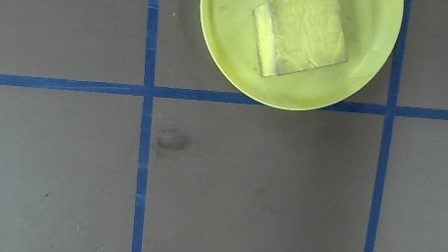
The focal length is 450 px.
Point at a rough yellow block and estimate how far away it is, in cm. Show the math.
Pixel: (297, 26)
Endpoints: (257, 37), (340, 26)
Apparent span = sqrt((340 - 257)**2 + (37 - 26)**2) = 84 px
Real span ~ 7.1 cm
Distance from the camera = focal length * real span / apparent span = 450 * 7.1 / 84 = 38.0 cm
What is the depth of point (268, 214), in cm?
45.4
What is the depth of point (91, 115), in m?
0.431
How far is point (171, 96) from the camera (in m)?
0.431
